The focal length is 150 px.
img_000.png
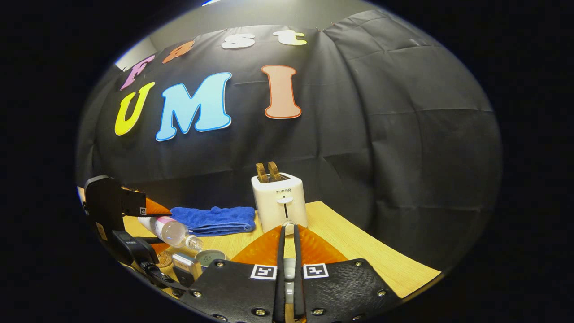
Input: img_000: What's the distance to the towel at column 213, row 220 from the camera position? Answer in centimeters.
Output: 38.3
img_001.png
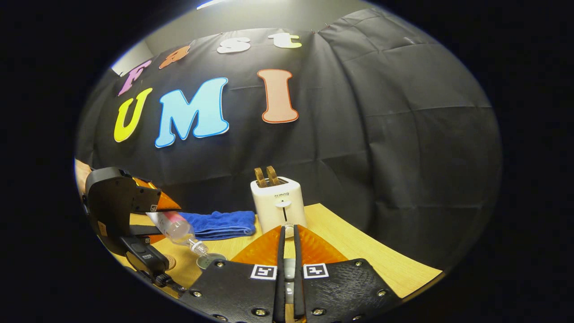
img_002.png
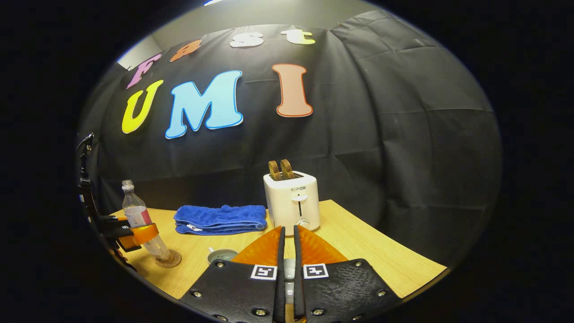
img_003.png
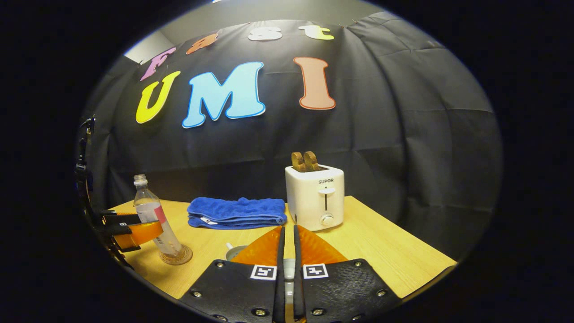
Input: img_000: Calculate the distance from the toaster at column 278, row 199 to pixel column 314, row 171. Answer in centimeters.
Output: 31.8
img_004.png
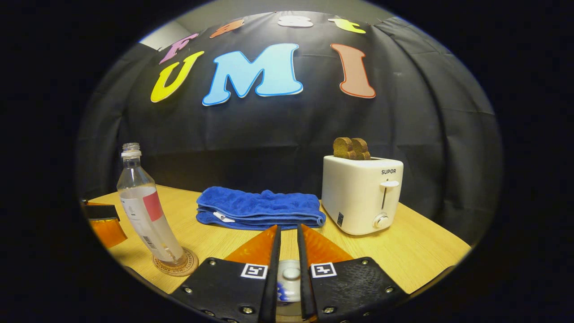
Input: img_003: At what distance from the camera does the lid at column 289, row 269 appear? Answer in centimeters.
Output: 7.0
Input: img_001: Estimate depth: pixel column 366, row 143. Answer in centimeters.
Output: 48.1
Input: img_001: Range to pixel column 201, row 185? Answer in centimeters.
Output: 47.9
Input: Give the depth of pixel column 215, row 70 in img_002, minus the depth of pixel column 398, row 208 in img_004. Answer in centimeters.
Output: 16.8
